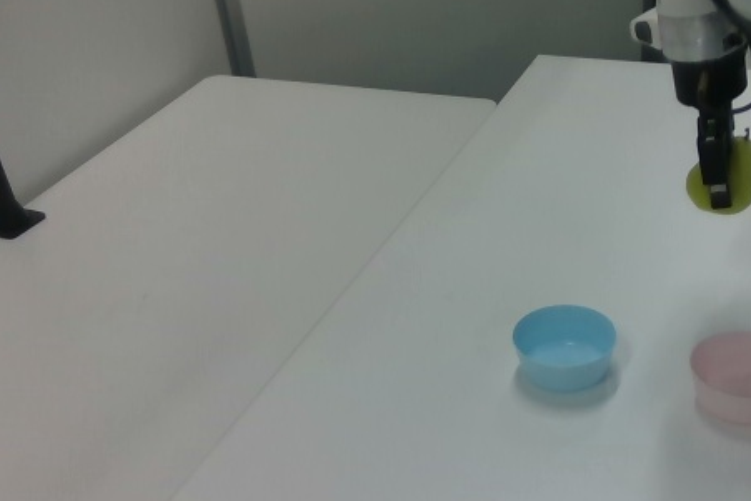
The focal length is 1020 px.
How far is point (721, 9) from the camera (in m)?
0.905
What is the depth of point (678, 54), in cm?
102.6
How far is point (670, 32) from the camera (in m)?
1.017
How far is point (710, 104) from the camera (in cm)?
105.1
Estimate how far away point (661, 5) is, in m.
1.011
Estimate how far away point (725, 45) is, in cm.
101.0
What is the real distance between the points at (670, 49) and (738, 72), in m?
0.075
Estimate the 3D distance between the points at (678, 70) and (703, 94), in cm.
3.5
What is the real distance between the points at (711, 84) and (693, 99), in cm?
2.6
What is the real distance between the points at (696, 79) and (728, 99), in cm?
4.1
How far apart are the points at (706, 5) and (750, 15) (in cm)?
10.9
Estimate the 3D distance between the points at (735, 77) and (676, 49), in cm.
7.0
